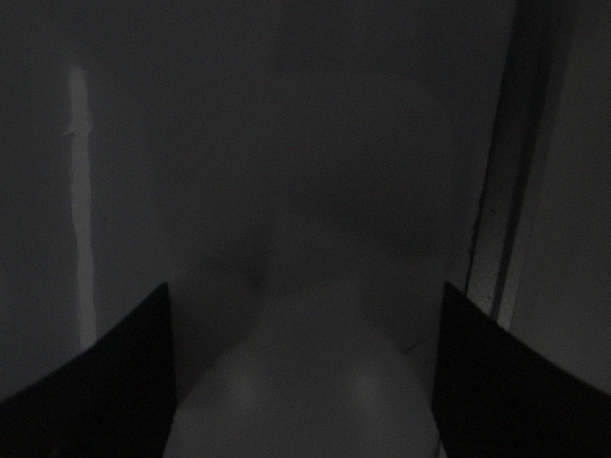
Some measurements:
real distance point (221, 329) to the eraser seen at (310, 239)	1in.
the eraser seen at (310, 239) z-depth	4in.
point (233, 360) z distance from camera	4in.
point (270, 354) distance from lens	4in.
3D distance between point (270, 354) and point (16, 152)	6in.
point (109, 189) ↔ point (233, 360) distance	4in.
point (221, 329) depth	4in.
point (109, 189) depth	7in.
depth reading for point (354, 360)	4in.
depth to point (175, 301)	4in.
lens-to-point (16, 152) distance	7in.
